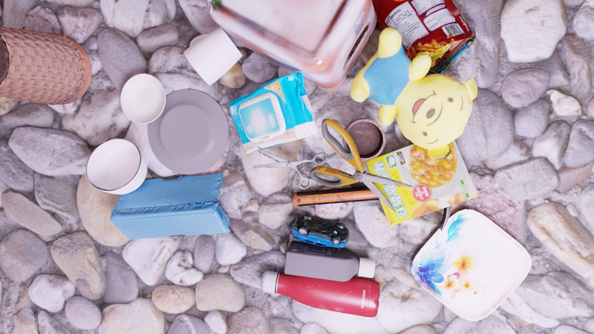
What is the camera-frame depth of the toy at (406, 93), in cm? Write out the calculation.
Edge pixels: (362, 68), (462, 133)
Real size parallel to the image plane ≈ 20.8 cm
Size in pixels = sqrt((462 - 362)^2 + (133 - 68)^2) = 119 px
Focal length ≈ 430 px
Distance from the camera = focal length * real size / size in pixels = 430 * 20.8 / 119 = 75.2 cm
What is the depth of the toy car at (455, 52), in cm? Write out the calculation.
Edge pixels: (474, 28), (436, 73)
Real size parallel to the image plane ≈ 11.1 cm
Size in pixels = sqrt((474 - 436)^2 + (73 - 28)^2) = 59 px
Distance from the camera = focal length * real size / size in pixels = 430 * 11.1 / 59 = 80.9 cm
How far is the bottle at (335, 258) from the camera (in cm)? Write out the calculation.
Edge pixels: (285, 256), (374, 269)
Real size parallel to the image plane ≈ 17.9 cm
Size in pixels = sqrt((374 - 285)^2 + (269 - 256)^2) = 90 px
Distance from the camera = focal length * real size / size in pixels = 430 * 17.9 / 90 = 85.5 cm
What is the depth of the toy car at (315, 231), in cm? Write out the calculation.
Edge pixels: (289, 226), (349, 236)
Real size parallel to the image plane ≈ 12.2 cm
Size in pixels = sqrt((349 - 289)^2 + (236 - 226)^2) = 61 px
Distance from the camera = focal length * real size / size in pixels = 430 * 12.2 / 61 = 86.0 cm
